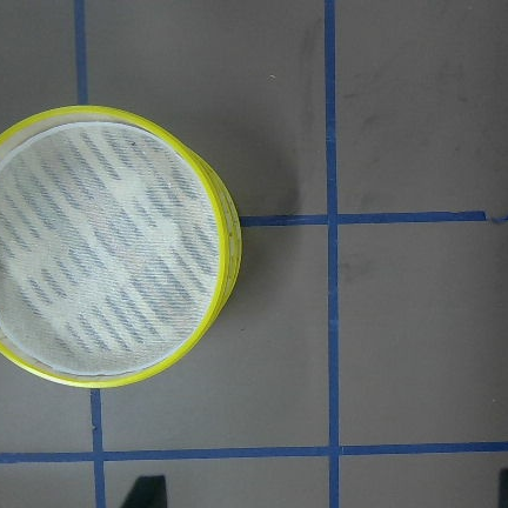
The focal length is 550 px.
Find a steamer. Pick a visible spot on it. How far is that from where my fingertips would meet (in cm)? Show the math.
Where the fingertips would meet: pixel (328, 479), depth ≈ 16.0 cm
Steamer: pixel (92, 247), depth ≈ 46.5 cm
Ahead = object depth - fingertip depth = 46.5 - 16.0 = 30.5 cm
Right of the fingertips ≈ -17.8 cm
Down from the fingertips ≈ -8.7 cm
Total distance = √(ahead² + right² + down²) = √(30.5² + (-17.8)² + (-8.7)²) = 36.4 cm
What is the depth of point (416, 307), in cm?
55.6
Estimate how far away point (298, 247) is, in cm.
55.0
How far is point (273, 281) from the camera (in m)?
0.55
